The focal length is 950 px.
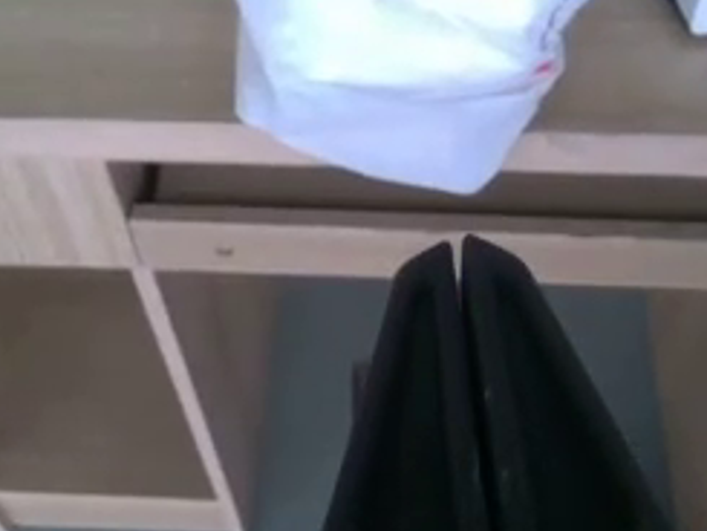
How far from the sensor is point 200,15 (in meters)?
0.542

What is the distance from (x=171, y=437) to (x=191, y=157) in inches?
23.74

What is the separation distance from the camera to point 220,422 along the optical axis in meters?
0.883

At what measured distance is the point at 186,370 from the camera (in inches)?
29.53

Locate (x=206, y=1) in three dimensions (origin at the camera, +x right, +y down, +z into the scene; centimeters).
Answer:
(-8.7, -15.2, 55.2)

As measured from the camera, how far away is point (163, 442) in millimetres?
1035

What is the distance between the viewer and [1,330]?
3.461 feet

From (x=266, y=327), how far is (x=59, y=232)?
22.56 inches

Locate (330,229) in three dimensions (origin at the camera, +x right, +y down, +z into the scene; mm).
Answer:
(-17, -21, 583)

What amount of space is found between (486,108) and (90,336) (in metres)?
0.797

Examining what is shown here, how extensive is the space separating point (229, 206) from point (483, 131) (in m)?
0.209

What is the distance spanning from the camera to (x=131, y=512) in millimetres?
1024

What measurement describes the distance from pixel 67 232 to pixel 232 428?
410 mm

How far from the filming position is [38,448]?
1.028 meters

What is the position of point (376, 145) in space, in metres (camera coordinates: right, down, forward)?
(0.009, -0.055, 0.444)

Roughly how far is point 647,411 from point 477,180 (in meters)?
0.779

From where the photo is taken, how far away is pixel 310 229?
0.584m

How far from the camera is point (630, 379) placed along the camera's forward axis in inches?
46.33
